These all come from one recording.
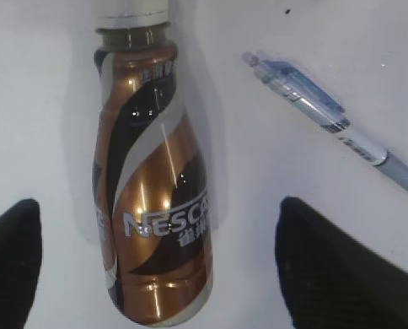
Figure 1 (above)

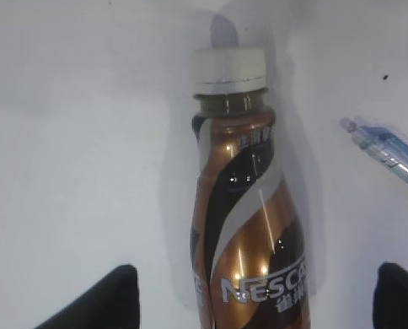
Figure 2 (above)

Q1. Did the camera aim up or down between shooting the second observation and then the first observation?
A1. down

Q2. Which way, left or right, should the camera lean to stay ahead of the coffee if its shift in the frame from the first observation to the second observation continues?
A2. right

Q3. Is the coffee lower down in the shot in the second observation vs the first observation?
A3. yes

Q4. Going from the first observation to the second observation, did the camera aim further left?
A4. yes

